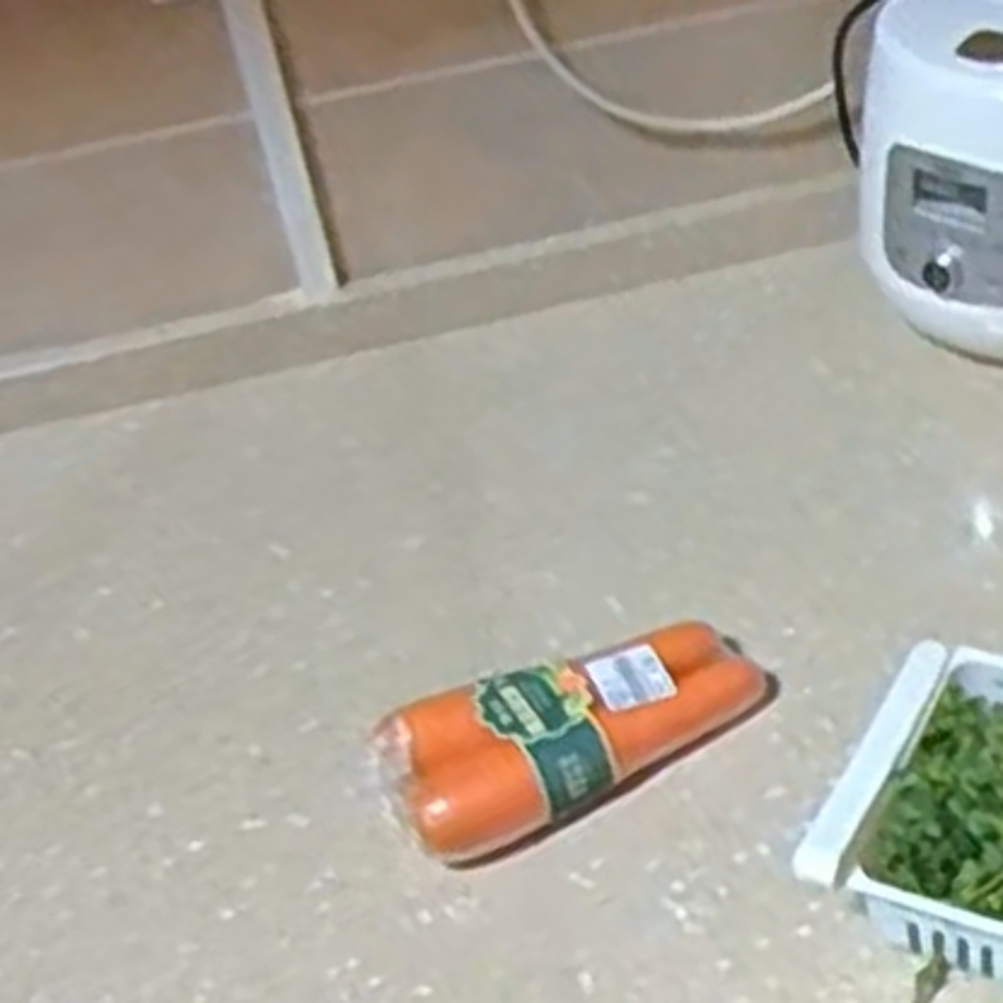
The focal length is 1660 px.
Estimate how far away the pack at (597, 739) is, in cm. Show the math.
Edge pixels: (393, 799), (768, 674)
Actual span ≈ 20.5 cm
Apparent span = √((768 − 393)² + (799 − 674)²) = 395 px
Distance from the camera = focal length × actual span / apparent span = 1660 × 20.5 / 395 = 86.2 cm
